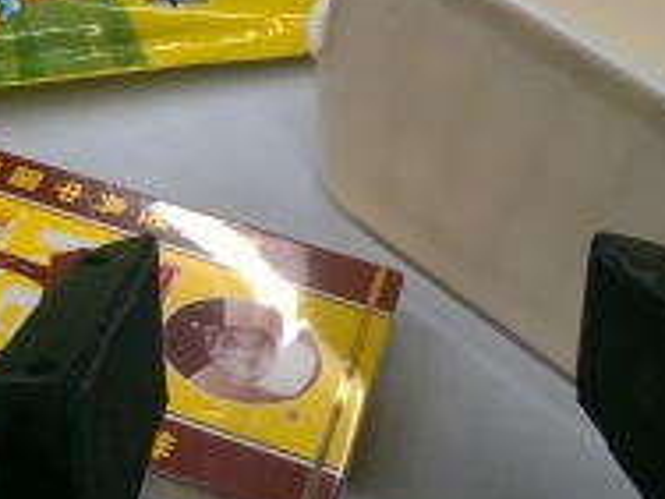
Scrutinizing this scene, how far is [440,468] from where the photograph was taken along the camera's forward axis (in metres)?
0.172

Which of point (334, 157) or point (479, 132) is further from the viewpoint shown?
point (334, 157)

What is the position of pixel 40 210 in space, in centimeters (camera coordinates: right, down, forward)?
(-6.6, -0.9, 17.1)

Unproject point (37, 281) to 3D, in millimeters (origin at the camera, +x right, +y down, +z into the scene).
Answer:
(-63, 7, 161)

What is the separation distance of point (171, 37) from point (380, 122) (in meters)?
0.091

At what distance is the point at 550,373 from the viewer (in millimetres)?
187

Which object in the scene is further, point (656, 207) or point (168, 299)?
point (168, 299)

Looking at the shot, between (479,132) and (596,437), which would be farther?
(596,437)

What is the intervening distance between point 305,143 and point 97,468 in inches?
6.21

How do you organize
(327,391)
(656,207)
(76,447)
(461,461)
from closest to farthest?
1. (76,447)
2. (656,207)
3. (327,391)
4. (461,461)

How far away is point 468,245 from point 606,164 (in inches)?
1.90

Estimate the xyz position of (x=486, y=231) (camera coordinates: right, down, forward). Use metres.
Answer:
(0.032, -0.004, 0.163)

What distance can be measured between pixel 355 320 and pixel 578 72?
0.069 m

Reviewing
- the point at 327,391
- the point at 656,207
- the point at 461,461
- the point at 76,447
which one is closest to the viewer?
the point at 76,447

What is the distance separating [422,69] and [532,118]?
0.075ft

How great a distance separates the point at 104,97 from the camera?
223 millimetres

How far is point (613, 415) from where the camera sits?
0.306 ft

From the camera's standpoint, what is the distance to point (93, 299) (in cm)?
8.2

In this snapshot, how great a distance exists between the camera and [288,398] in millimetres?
152

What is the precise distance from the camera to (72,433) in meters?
0.067

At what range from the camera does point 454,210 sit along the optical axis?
166 millimetres

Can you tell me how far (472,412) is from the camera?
18.0cm

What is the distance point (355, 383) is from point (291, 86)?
0.110m
